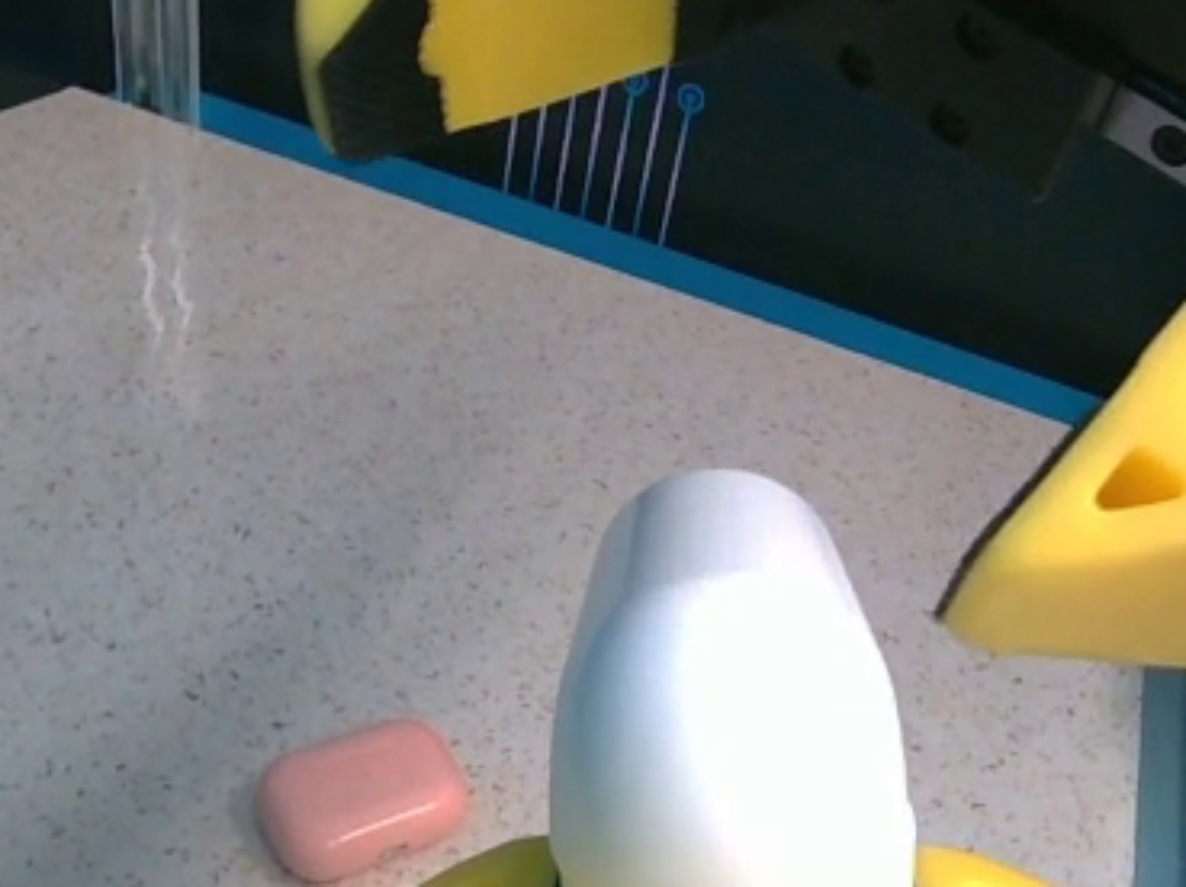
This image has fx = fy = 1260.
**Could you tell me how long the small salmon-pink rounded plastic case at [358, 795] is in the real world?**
Roughly 2 in.

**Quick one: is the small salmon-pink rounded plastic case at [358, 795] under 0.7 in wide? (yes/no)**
No.

